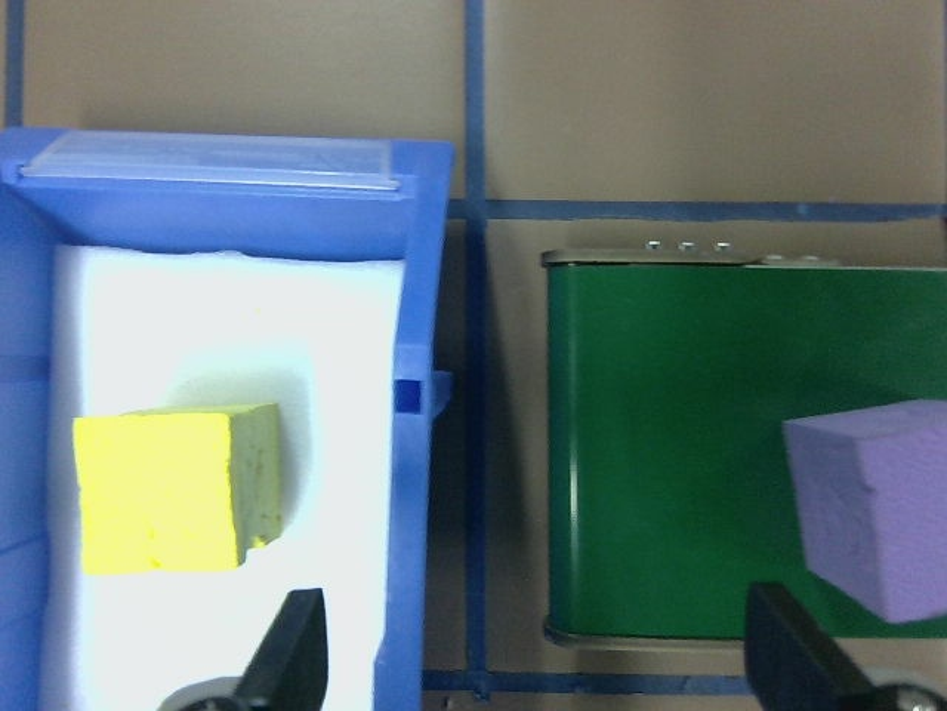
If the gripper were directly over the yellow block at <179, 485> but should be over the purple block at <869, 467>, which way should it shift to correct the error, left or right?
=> right
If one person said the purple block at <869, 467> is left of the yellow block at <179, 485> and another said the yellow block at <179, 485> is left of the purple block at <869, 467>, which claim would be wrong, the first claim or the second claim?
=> the first claim
